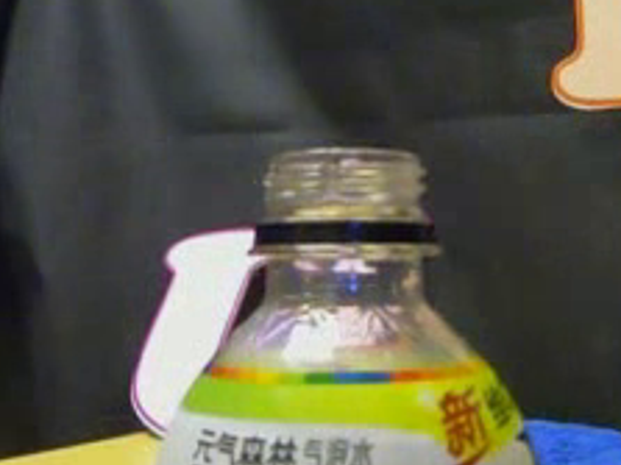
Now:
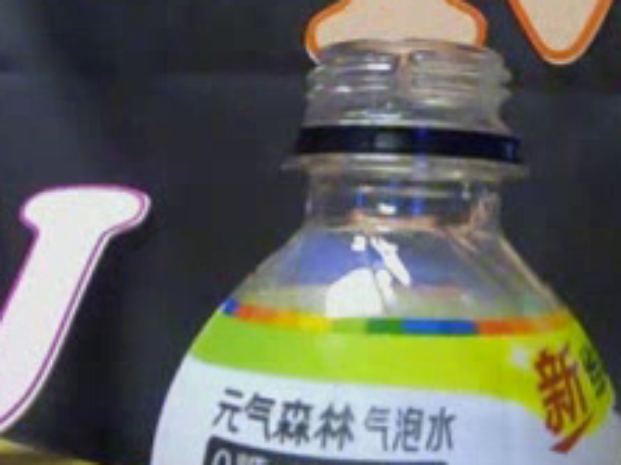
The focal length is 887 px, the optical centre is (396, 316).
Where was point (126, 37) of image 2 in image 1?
[396, 93]
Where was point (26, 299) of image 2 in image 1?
hidden
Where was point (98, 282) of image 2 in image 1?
hidden
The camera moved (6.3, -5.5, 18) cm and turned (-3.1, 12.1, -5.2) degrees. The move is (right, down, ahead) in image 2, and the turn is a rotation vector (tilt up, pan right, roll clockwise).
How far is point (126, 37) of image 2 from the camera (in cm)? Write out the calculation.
Match in image 1: (396, 93)
Lens distortion: too large to triangulate
Depth by eye: about 67.3 cm
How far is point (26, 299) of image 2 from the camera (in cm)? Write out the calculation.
Match in image 1: hidden, so can't triangulate
Depth by eye: about 69.2 cm
